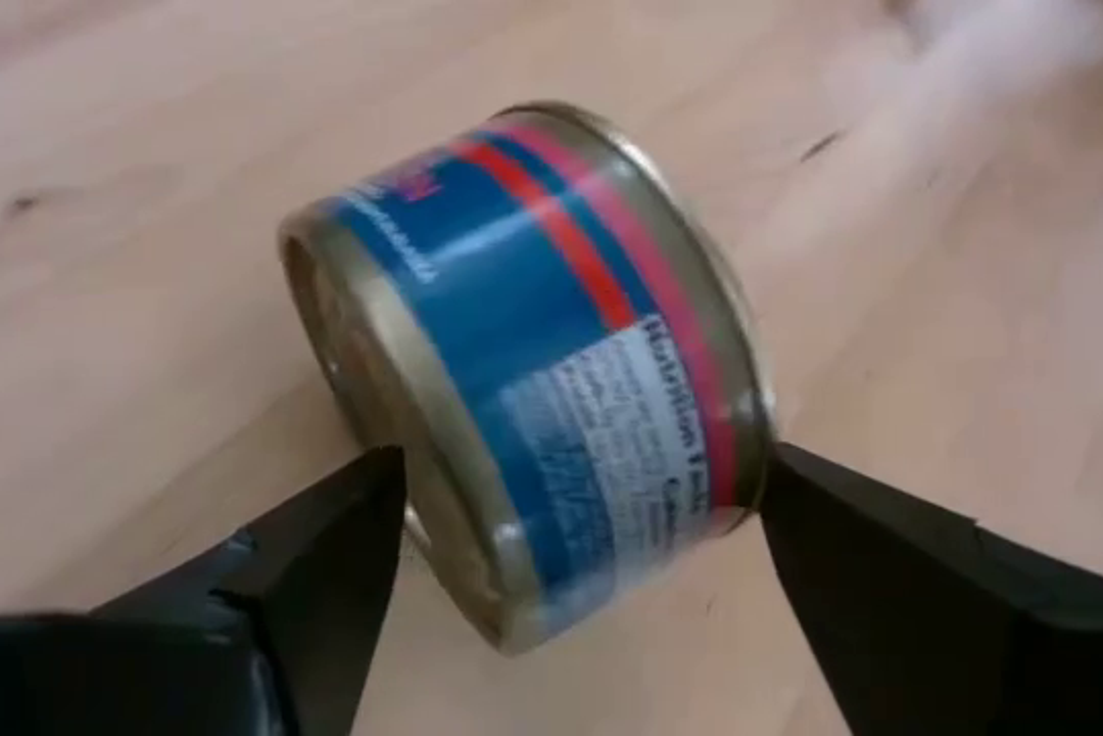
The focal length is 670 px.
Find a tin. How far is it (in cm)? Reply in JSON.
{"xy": [517, 295], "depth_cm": 8.1}
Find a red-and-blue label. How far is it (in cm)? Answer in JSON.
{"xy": [507, 242], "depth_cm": 8.2}
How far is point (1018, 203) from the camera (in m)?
0.272
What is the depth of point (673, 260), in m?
0.087
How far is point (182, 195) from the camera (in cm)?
14.9
